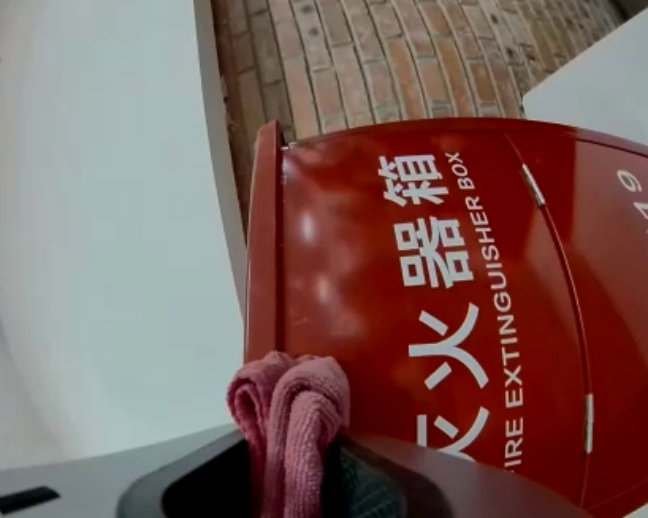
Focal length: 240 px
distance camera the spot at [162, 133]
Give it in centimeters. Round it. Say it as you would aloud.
forty-two centimetres
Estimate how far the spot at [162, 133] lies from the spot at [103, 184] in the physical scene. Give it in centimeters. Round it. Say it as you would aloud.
twenty-one centimetres
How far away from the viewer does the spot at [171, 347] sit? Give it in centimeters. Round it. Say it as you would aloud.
forty-seven centimetres
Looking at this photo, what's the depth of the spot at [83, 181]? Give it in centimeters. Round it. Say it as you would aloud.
forty-five centimetres
